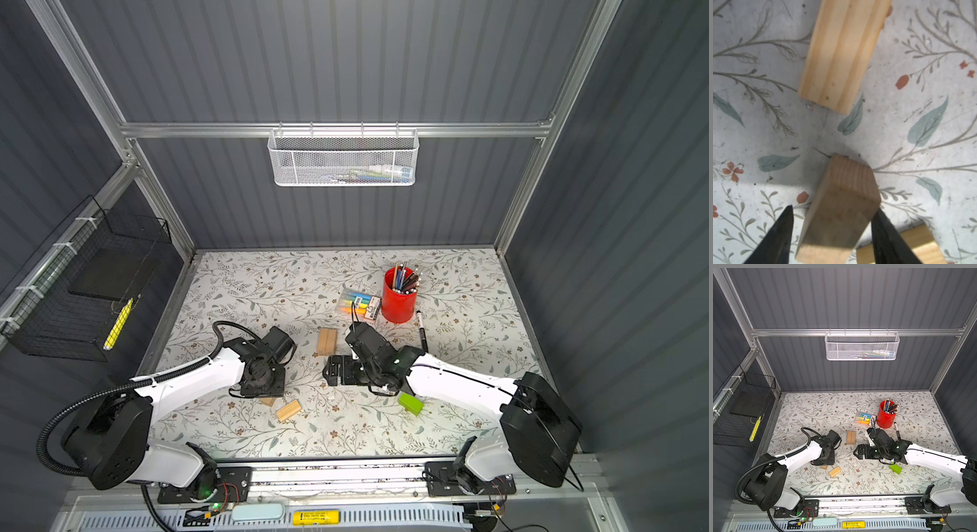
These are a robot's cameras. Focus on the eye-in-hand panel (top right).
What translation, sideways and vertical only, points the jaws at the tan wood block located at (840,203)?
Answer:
Right by 0.2 inches and up by 0.7 inches.
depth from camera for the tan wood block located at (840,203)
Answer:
Roughly 3.2 inches.
